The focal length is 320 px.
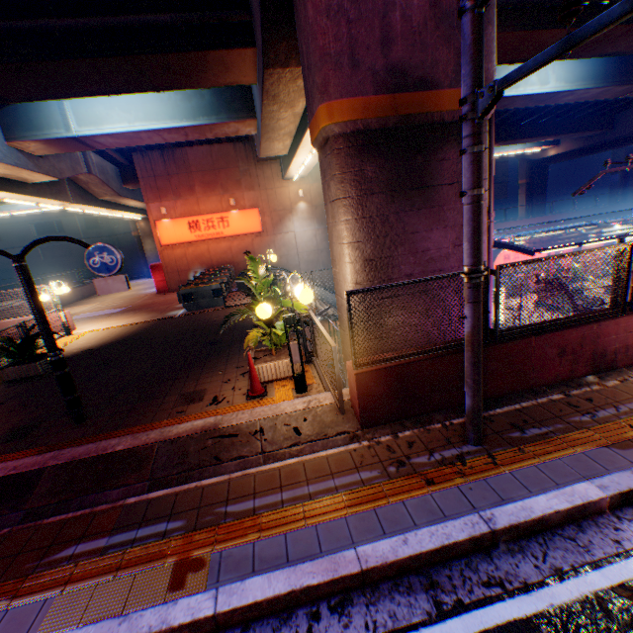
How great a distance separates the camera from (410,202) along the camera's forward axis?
5883 millimetres

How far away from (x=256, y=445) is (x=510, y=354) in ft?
14.1

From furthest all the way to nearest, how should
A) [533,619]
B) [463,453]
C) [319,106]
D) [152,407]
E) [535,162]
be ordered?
[535,162] > [152,407] > [319,106] > [463,453] > [533,619]

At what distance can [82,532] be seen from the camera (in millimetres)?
3861

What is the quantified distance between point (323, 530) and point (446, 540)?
49.5 inches

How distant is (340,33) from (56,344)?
23.4 ft

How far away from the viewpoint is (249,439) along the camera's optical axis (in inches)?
195

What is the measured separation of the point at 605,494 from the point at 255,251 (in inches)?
835

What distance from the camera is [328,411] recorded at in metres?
5.29

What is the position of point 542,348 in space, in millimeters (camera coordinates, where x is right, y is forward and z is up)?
(3713, 5199, -528)

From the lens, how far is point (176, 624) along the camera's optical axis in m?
2.79

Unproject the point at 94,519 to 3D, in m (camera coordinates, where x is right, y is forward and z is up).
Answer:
(-2.82, 4.02, -2.58)

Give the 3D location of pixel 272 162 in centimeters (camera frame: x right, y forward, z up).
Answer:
(-292, 2100, 1020)

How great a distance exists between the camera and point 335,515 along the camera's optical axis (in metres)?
3.59

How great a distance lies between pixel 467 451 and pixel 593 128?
37799 mm

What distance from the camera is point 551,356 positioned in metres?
5.27

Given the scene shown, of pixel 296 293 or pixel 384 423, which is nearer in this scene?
pixel 384 423

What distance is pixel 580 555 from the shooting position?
305 centimetres

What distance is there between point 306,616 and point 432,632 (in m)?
1.09

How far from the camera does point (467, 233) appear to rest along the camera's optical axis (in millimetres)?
3625

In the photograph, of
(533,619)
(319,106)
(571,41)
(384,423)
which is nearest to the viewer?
(571,41)

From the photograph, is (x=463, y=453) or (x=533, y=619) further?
(x=463, y=453)

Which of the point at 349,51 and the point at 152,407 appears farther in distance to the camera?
the point at 152,407
